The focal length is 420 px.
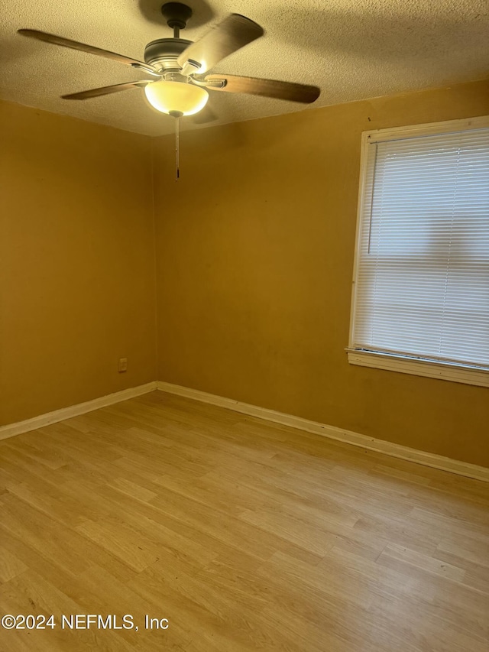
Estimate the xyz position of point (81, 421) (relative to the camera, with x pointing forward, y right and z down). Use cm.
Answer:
(355, -138, 81)

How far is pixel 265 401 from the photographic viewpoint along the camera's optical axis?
3631 millimetres

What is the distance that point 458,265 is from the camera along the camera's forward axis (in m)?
2.63

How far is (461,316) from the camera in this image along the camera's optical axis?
8.73ft

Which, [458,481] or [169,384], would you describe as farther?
[169,384]

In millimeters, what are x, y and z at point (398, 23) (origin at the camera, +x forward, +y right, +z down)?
(1869, 687, -1349)

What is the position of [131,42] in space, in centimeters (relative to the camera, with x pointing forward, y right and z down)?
(211, -57, -142)

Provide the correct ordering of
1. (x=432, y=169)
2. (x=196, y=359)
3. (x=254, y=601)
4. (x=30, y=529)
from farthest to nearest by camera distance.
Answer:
(x=196, y=359) → (x=432, y=169) → (x=30, y=529) → (x=254, y=601)

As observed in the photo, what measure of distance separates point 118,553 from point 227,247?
8.12 feet

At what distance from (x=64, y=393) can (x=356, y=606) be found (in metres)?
2.78

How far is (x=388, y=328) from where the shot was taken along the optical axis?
2.95 metres

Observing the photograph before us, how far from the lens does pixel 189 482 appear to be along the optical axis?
265cm

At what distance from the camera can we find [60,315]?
3482 millimetres

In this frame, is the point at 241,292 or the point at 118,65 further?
the point at 241,292

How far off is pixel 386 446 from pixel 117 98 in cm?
311

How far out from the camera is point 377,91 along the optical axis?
106 inches

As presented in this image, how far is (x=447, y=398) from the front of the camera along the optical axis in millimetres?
2773

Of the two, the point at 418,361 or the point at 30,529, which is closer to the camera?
the point at 30,529

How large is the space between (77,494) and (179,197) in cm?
265

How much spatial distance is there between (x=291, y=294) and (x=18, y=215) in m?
2.15

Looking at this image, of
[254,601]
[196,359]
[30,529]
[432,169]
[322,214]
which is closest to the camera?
[254,601]

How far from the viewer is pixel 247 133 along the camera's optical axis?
340cm

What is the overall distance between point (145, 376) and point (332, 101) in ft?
9.73
